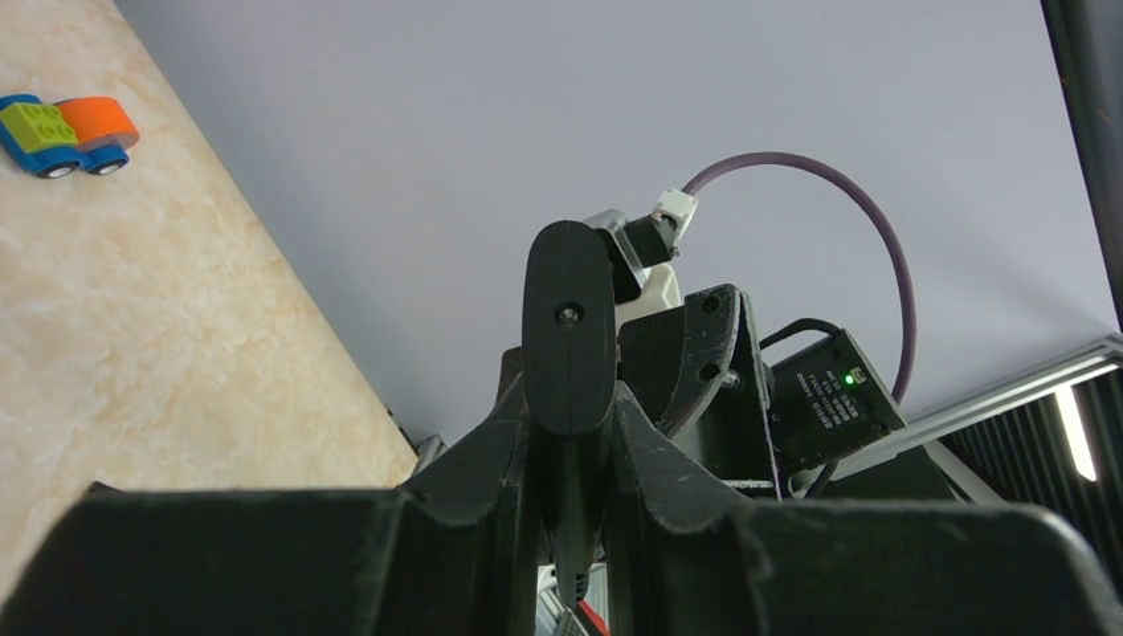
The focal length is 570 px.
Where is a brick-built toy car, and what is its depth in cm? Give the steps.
Location: (72, 135)
Endpoints: (69, 100), (69, 172)
Apparent size = 172 − 100 = 72 px
Real size ≈ 5.8 cm
Distance = focal length × real size ÷ apparent size = 570 × 5.8 ÷ 72 = 45.9 cm
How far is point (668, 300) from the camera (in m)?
0.288
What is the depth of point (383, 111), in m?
0.719
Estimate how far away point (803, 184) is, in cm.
73.6
